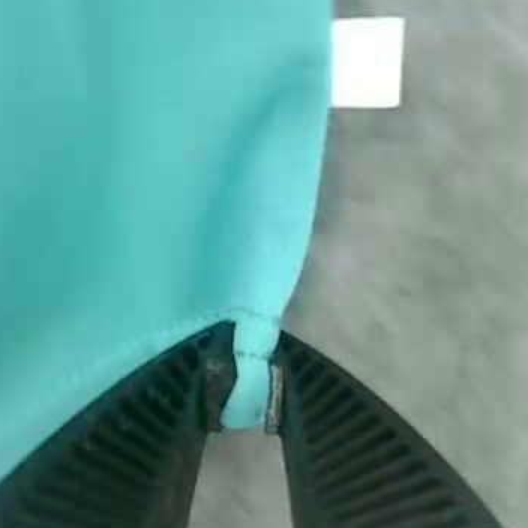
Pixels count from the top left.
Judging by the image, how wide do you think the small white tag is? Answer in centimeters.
1.3 centimeters.
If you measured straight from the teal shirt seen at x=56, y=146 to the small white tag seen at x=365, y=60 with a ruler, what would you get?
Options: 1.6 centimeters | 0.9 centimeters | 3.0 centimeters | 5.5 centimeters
5.5 centimeters
